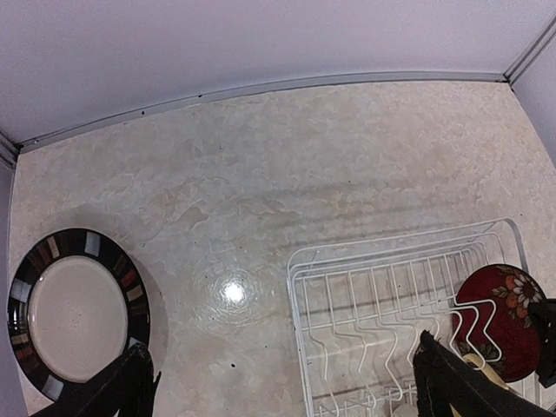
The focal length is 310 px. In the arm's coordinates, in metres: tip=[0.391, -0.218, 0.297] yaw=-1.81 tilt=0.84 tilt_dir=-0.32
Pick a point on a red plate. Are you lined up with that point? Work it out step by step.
Red plate: at (505, 284)
Where the gripper would land, going straight down: (261, 336)
Gap right in the image ~ 0.309 m
Gap up in the image ~ 0.035 m
Image right, in the arm's axes = (cos(yaw), sin(yaw)) = (cos(-1.81), sin(-1.81)) = (-0.237, -0.972)
Image up, in the arm's axes = (-sin(yaw), cos(yaw)) = (0.972, -0.237)
Move = gap right * image right + gap up * image up = 0.309 * (-0.237, -0.972) + 0.035 * (0.972, -0.237) = (-0.039, -0.309) m
Target = tip + move = (0.391, -0.218) + (-0.039, -0.309) = (0.352, -0.527) m
Length of the move = sqrt((-0.039)**2 + (-0.309)**2) = 0.311 m
Lined up (within 0.02 m)? 0.311 >= 0.02, so no
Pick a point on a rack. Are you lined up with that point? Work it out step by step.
Rack: at (366, 297)
Where the gripper would land, going straight down: (261, 336)
Gap right in the image ~ 0.138 m
Gap up in the image ~ 0.046 m
Image right, in the arm's axes = (cos(yaw), sin(yaw)) = (cos(-1.81), sin(-1.81)) = (-0.237, -0.972)
Image up, in the arm's axes = (-sin(yaw), cos(yaw)) = (0.972, -0.237)
Move = gap right * image right + gap up * image up = 0.138 * (-0.237, -0.972) + 0.046 * (0.972, -0.237) = (0.012, -0.145) m
Target = tip + move = (0.391, -0.218) + (0.012, -0.145) = (0.403, -0.363) m
Length of the move = sqrt(0.012**2 + (-0.145)**2) = 0.145 m
Lined up (within 0.02 m)? 0.145 >= 0.02, so no
